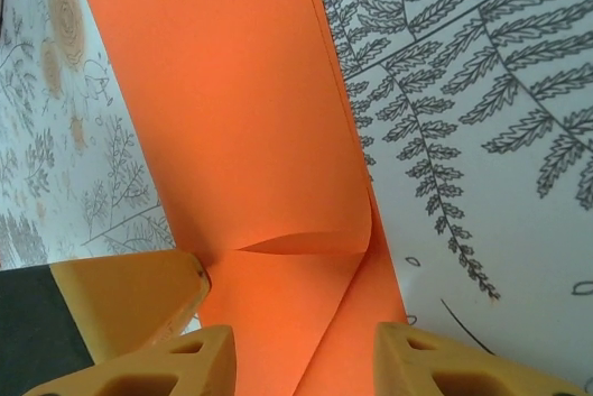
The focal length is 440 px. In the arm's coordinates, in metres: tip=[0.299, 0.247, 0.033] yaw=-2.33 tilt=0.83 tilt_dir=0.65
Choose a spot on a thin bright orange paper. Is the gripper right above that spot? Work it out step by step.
Thin bright orange paper: at (213, 24)
Spot straight below the gripper: (362, 312)
Gap right in the image ≈ -0.053 m
Gap up in the image ≈ 0.065 m
Image right, in the arm's axes = (cos(yaw), sin(yaw)) = (cos(-2.33), sin(-2.33)) = (-0.688, -0.725)
Image up, in the arm's axes = (-sin(yaw), cos(yaw)) = (0.725, -0.688)
Move = gap right * image right + gap up * image up = -0.053 * (-0.688, -0.725) + 0.065 * (0.725, -0.688) = (0.084, -0.006) m
Target = tip + move = (0.299, 0.247) + (0.084, -0.006) = (0.383, 0.241) m
Distance to move = sqrt(0.084^2 + (-0.006)^2) = 0.084 m
Lined up (within 0.02 m)? 0.084 >= 0.02, so no
